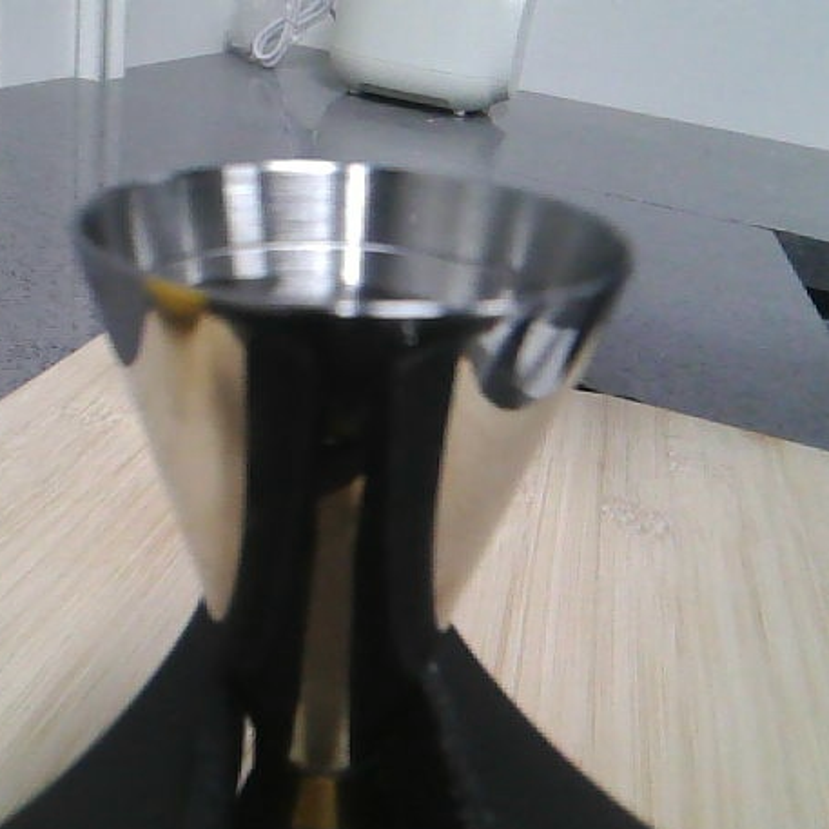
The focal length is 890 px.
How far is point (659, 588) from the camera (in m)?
0.235
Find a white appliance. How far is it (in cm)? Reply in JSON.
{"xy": [436, 53], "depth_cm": 93.7}
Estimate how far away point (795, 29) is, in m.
1.103
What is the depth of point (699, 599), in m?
0.233
